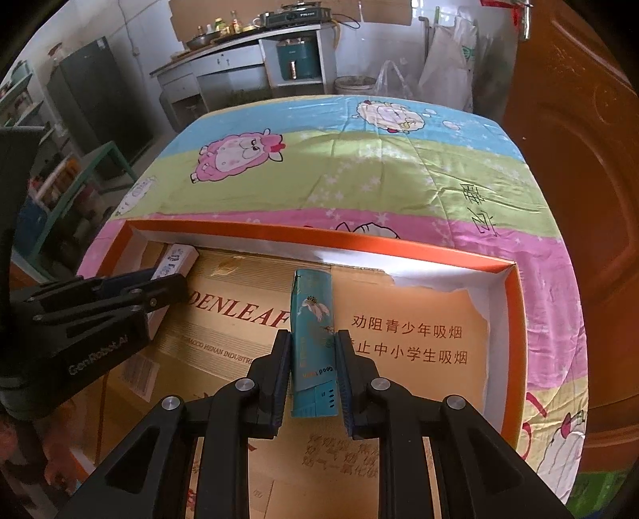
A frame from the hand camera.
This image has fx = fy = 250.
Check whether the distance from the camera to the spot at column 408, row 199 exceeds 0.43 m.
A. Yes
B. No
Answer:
B
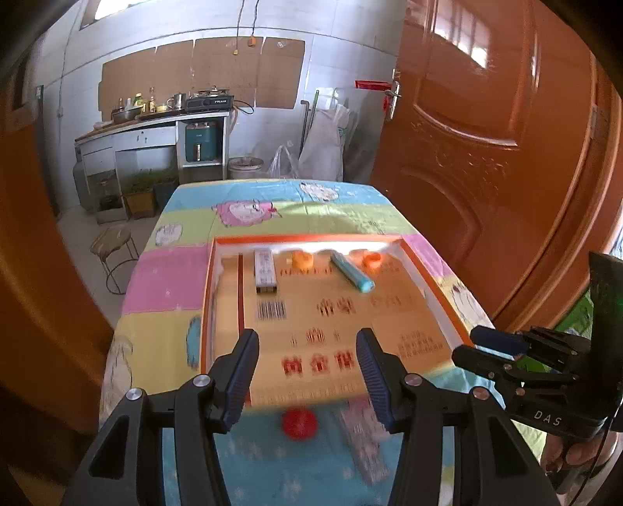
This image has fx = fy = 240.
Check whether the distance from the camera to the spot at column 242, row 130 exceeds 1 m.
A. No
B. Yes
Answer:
B
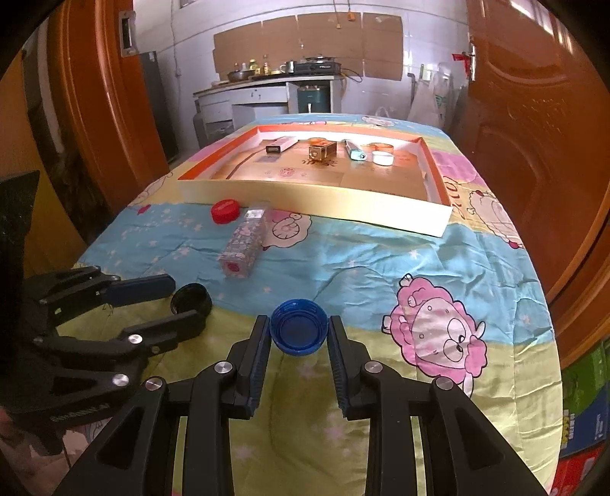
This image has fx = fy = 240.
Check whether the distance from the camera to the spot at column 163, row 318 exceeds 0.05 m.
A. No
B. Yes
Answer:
B
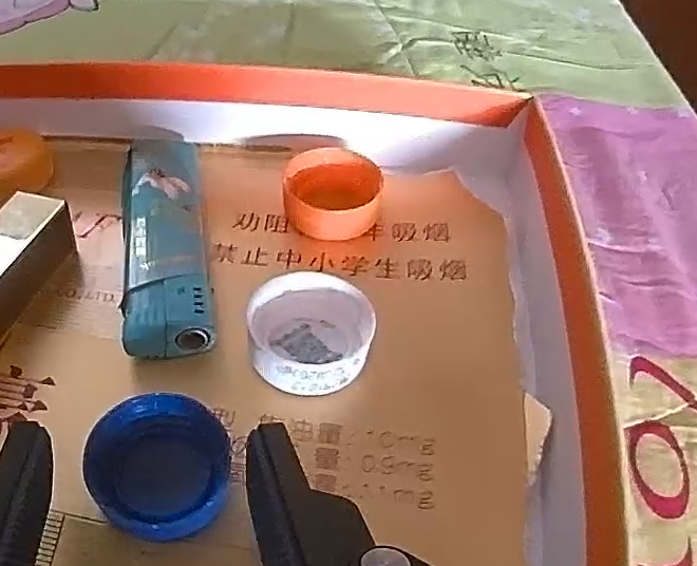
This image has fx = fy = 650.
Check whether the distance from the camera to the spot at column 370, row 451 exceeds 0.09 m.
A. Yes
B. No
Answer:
A
